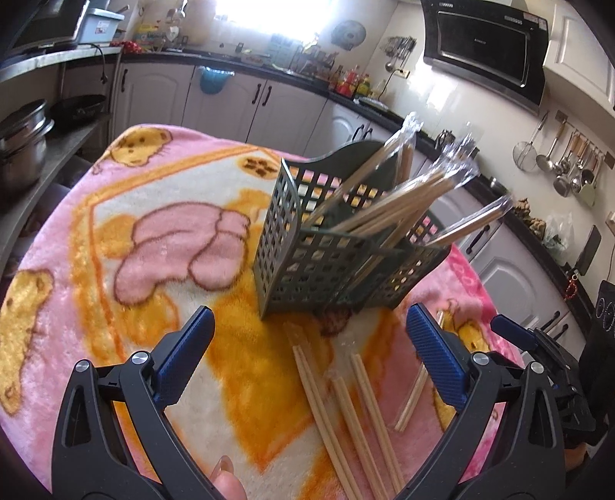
the depth at the surface at [328, 298]?

about 221 mm

the depth at the surface at [374, 160]?

about 200 mm

the depth at the surface at [231, 82]?

about 996 mm

the depth at the surface at [167, 415]?

about 112 mm

the depth at the surface at [438, 281]?

about 376 mm

the depth at the surface at [107, 281]?

about 161 mm

Work out how far the surface at [235, 170] is from the camera's viewpoint.

about 392 mm

